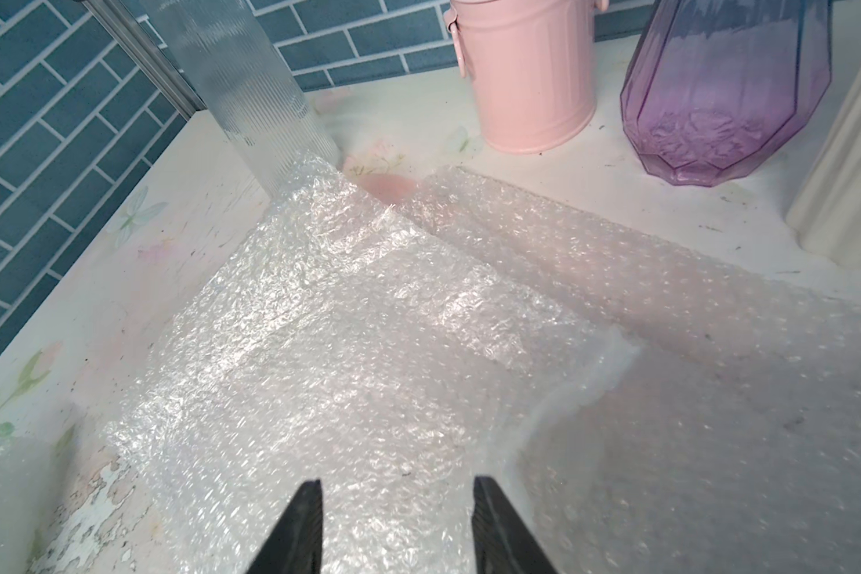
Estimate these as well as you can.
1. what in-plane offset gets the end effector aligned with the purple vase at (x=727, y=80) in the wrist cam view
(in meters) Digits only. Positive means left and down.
(-0.169, -0.080)
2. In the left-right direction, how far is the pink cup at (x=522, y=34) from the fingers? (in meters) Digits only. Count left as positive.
-0.083
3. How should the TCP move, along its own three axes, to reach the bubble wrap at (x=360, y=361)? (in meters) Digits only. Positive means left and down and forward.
(+0.019, +0.083, +0.150)
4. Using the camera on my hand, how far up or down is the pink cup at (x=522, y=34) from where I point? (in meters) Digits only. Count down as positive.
-0.102
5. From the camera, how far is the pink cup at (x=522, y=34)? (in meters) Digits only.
0.245
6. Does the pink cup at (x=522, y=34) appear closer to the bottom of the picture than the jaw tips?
no
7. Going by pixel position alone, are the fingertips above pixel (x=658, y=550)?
yes
